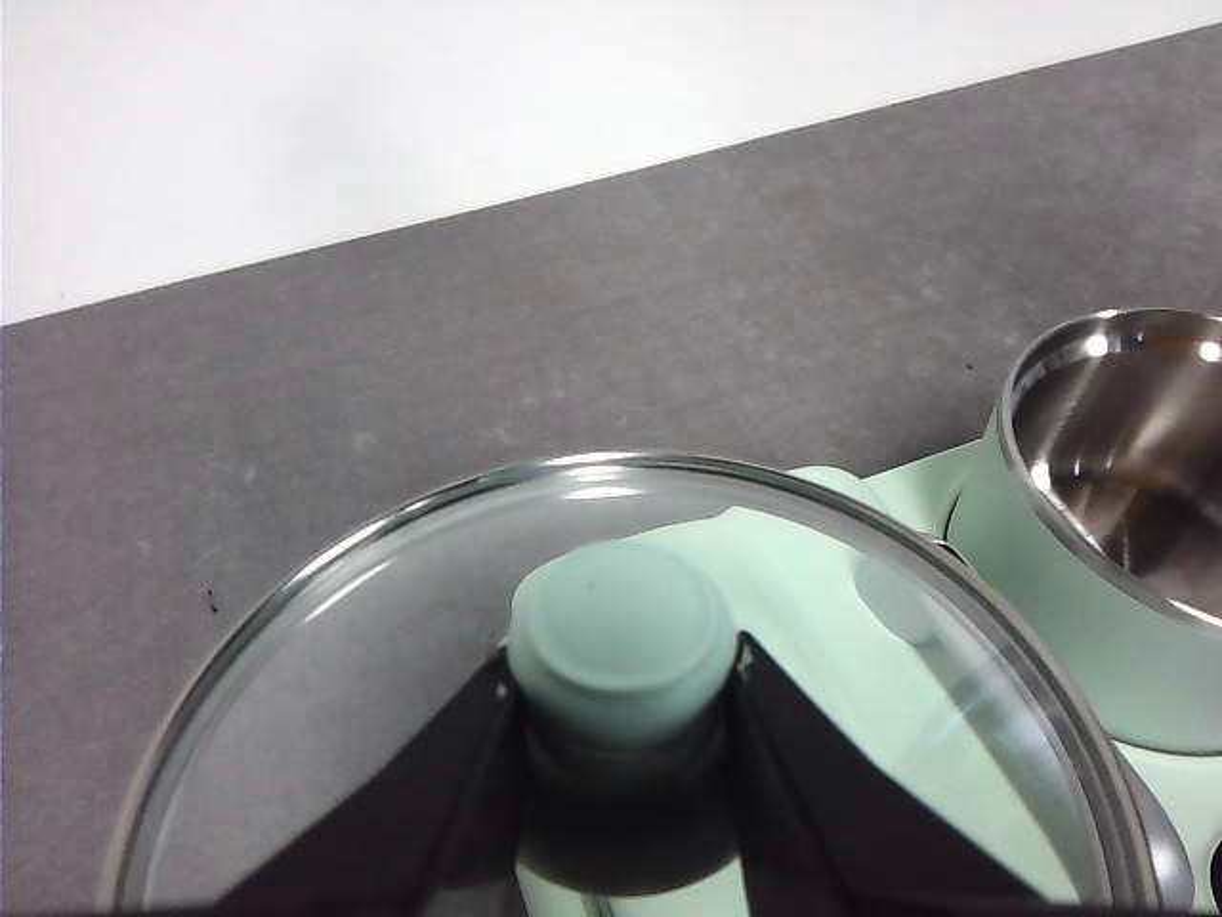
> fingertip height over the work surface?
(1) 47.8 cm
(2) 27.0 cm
(2)
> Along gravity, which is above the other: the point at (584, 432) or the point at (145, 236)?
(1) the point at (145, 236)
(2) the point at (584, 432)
(1)
